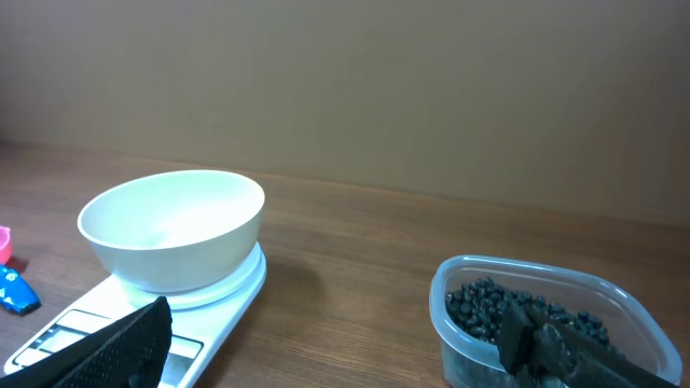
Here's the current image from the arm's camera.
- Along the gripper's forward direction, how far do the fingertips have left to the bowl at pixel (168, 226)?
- Only counting the approach direction, the bowl at pixel (168, 226) is forward of the fingertip plane by 27.8 centimeters.
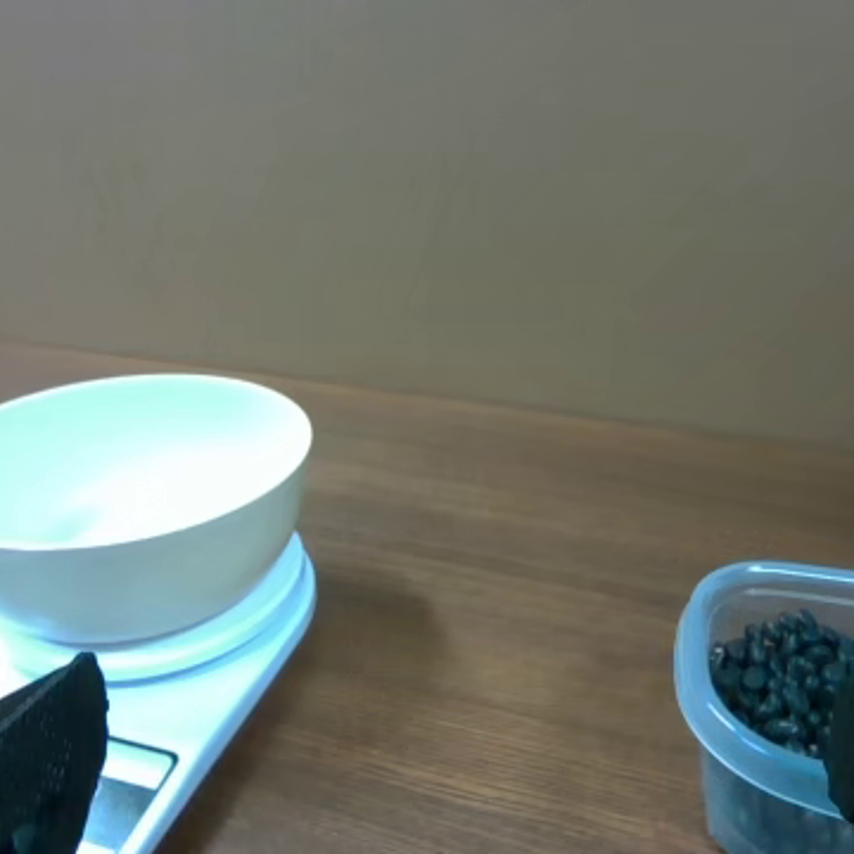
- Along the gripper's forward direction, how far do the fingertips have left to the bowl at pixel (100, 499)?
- Only counting the approach direction, the bowl at pixel (100, 499) is forward of the fingertip plane by 27.8 centimeters.
